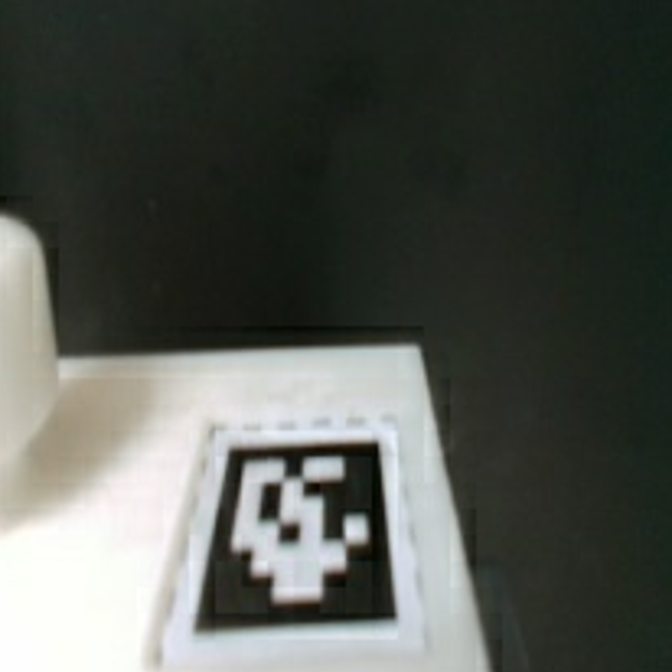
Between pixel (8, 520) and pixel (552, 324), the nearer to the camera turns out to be pixel (8, 520).
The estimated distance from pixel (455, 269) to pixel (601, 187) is 3.8 cm.
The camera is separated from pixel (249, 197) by 12.9 cm.
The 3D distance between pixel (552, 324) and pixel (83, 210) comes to 12.1 cm.
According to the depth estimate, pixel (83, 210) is 12.9 cm from the camera.
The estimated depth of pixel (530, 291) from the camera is 13.4 cm.
